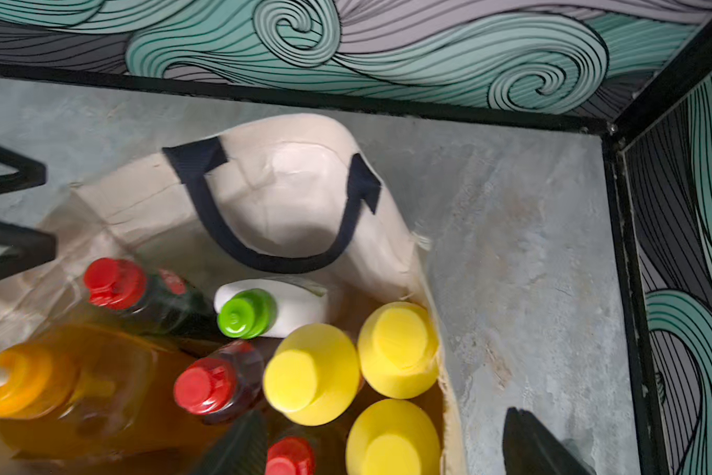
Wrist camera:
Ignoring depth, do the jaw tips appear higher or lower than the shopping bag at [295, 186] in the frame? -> Lower
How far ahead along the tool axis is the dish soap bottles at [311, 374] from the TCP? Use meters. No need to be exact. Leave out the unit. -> 0.06
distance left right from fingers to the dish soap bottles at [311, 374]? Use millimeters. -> left: 33
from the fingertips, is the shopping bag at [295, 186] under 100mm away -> No
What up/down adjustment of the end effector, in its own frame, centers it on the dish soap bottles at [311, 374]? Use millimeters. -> down: 47
